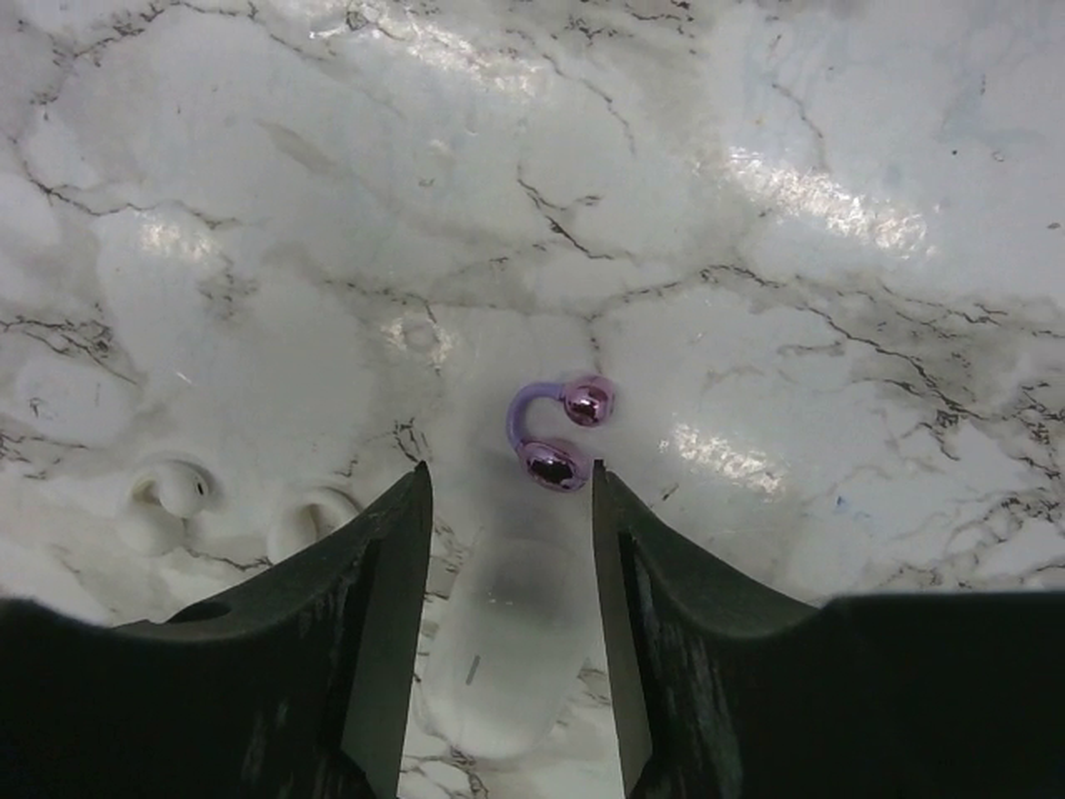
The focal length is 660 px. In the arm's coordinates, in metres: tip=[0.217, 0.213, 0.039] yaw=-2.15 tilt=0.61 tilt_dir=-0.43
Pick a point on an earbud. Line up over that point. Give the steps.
Earbud: at (168, 495)
Spot straight below the gripper: (522, 456)
Offset right in the picture ≈ -0.096 m
Offset up in the picture ≈ -0.011 m
Picture right, in the arm's axes = (cos(yaw), sin(yaw)) = (cos(-2.15), sin(-2.15)) = (-0.547, -0.837)
Picture up, in the arm's axes = (-sin(yaw), cos(yaw)) = (0.837, -0.547)
Move = offset right × picture right + offset up × picture up = -0.096 × (-0.547, -0.837) + (-0.011) × (0.837, -0.547) = (0.043, 0.086) m
Goal = tip + move = (0.217, 0.213) + (0.043, 0.086) = (0.260, 0.299) m
Length of the move = √(0.043² + 0.086²) = 0.096 m
Already lined up (within 0.02 m)? 0.096 ≥ 0.02, so no
